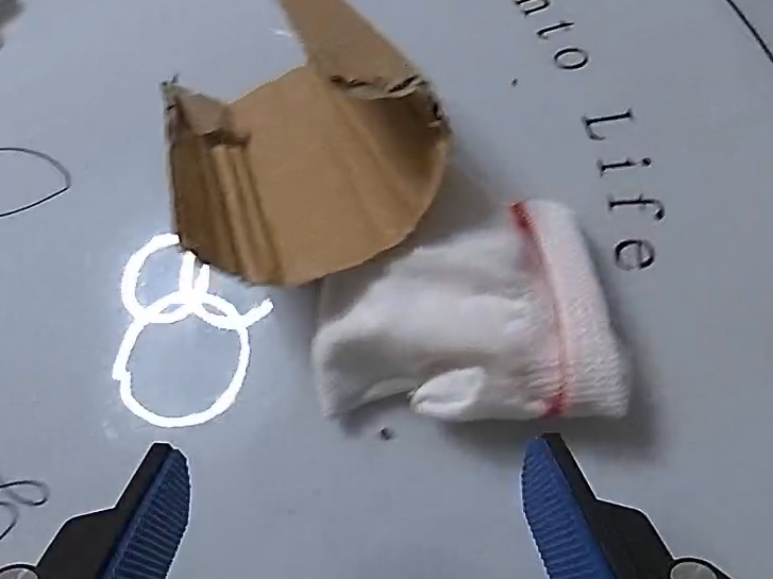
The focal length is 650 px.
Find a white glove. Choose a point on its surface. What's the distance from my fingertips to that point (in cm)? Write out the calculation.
Where the fingertips would meet: at (361, 469), depth: about 12.9 cm
White glove: at (480, 334), depth: about 15.0 cm
Forward = object depth - fingertip depth = 15.0 - 12.9 = 2.1 cm
Right of the fingertips: about 2.8 cm
Down from the fingertips: about -2.6 cm
Distance = sqrt(forward^2 + right^2 + down^2) = sqrt(2.1^2 + 2.8^2 + (-2.6)^2) = 4.4 cm
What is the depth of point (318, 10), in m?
0.179
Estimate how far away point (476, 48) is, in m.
0.223
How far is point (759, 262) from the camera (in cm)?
17.1
